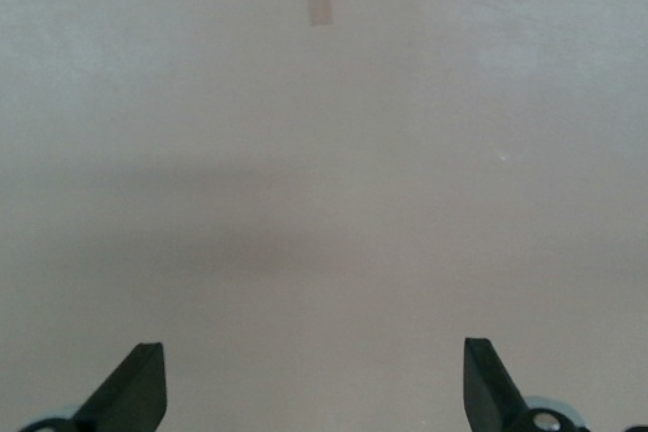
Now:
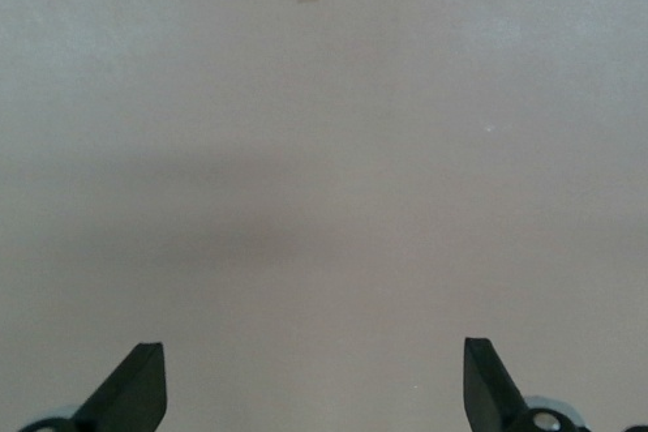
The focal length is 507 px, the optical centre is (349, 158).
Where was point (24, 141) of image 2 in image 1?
[25, 161]
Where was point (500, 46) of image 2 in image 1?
[515, 73]
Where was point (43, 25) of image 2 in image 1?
[50, 43]
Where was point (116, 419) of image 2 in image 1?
on the gripper
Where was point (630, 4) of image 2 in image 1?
out of view
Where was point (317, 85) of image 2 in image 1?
[329, 109]
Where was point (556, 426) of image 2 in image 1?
on the gripper
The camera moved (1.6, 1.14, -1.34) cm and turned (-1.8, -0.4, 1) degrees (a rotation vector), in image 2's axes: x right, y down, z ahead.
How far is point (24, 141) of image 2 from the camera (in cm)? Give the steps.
Match in image 1: (25, 161)
Lens distortion: small
With the camera's turn undone = (25, 161) rotated by (1.8, 0.4, -1) degrees = (30, 151)
Parallax in y = 151 − 141 = 10 px
Pixels from centre = 151 − 158 = -7 px
Depth = (focal length × move down − pixels from centre × move ahead) / parallax = (507 × 1.14 − (-7) × (-1.34)) / 10 = (577.98 − 9.38) / 10 = 568.6 / 10 = 56.9 cm
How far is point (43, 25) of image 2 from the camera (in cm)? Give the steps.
Match in image 1: (50, 43)
Lens distortion: small
With the camera's turn undone = (50, 43) rotated by (1.8, 0.4, -1) degrees = (50, 32)
Parallax in x = 50 − 43 = 7 px, too small to triangulate
Depth by eye ≈ 54.6 cm
